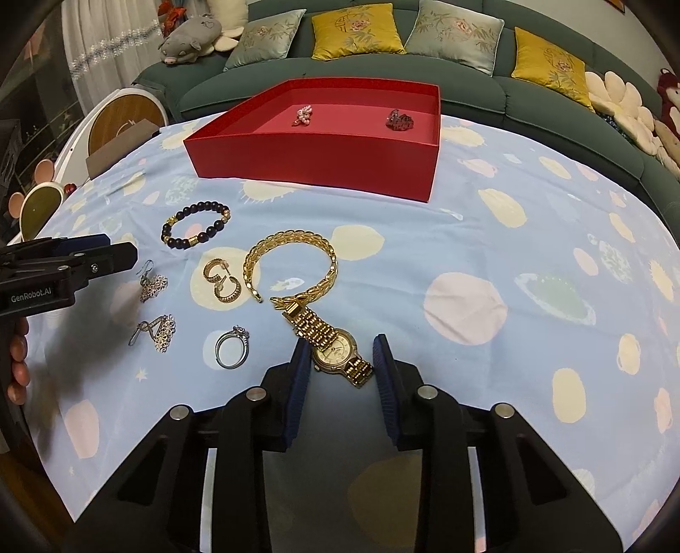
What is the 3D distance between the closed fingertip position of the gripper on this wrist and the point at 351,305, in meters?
0.024

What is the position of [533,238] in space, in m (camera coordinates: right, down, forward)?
(0.151, -0.030, 0.162)

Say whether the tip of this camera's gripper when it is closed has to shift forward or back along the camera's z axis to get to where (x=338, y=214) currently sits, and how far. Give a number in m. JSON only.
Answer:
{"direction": "forward", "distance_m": 0.057}

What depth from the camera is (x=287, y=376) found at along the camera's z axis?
85mm

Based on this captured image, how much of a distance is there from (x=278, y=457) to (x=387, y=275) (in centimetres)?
11.4

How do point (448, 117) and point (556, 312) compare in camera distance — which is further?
point (448, 117)

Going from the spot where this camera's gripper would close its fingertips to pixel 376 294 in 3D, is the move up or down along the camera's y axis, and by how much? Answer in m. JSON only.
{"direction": "up", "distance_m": 0.026}

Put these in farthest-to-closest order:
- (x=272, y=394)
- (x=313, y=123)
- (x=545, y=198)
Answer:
(x=313, y=123) → (x=545, y=198) → (x=272, y=394)

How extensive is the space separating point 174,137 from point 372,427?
1.717ft

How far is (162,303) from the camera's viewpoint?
15.2 cm

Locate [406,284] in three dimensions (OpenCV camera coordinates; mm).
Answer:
(38, 5, 147)

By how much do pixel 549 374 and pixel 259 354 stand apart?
161mm

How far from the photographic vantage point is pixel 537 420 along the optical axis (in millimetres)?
90

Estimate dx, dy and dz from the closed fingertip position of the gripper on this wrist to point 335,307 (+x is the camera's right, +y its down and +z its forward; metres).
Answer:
(-0.004, -0.019, 0.012)

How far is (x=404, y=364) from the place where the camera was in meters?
0.097

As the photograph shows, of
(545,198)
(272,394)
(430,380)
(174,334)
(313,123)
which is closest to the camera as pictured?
(272,394)

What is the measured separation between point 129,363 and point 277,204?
0.535 feet

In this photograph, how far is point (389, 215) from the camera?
0.599 ft

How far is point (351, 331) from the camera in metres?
0.132

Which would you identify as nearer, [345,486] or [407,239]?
[345,486]

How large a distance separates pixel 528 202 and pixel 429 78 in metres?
0.739

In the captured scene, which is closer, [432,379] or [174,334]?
[432,379]

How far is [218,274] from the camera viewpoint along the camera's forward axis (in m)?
0.162

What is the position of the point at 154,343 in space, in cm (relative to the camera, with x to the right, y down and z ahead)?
(-11.9, 4.3, 13.3)

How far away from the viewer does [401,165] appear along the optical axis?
0.562ft

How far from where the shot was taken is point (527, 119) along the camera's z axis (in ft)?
1.859

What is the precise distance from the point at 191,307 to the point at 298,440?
105 mm
